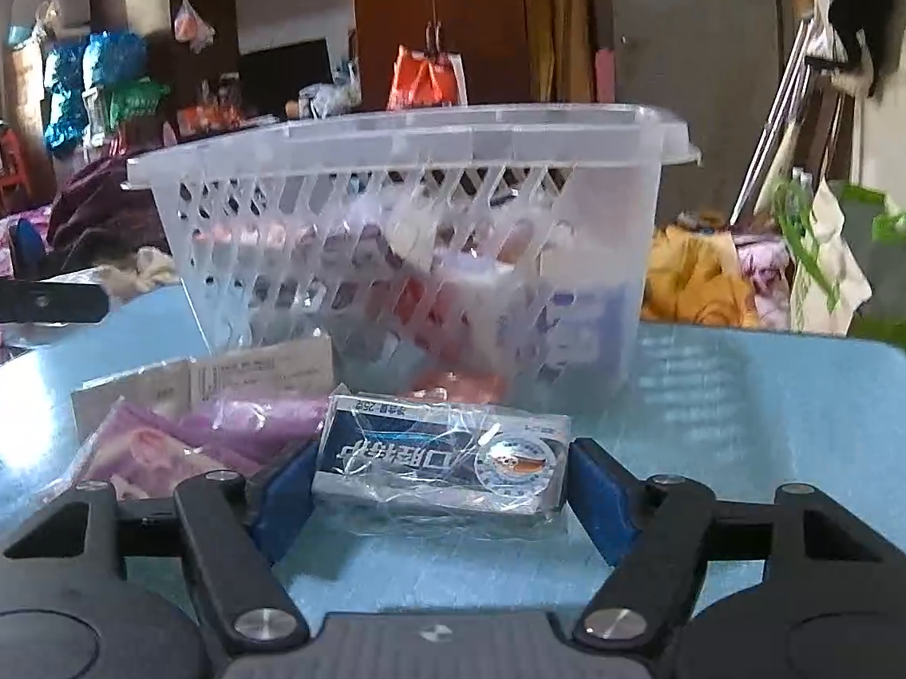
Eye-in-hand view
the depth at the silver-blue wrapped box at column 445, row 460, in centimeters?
approx. 12.2 cm

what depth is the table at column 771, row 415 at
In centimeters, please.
approx. 24.4 cm

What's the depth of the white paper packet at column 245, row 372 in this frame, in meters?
approx. 0.251 m

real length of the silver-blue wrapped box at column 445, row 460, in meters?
approx. 0.053 m

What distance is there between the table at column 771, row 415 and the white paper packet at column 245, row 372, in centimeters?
approx. 24.0 cm

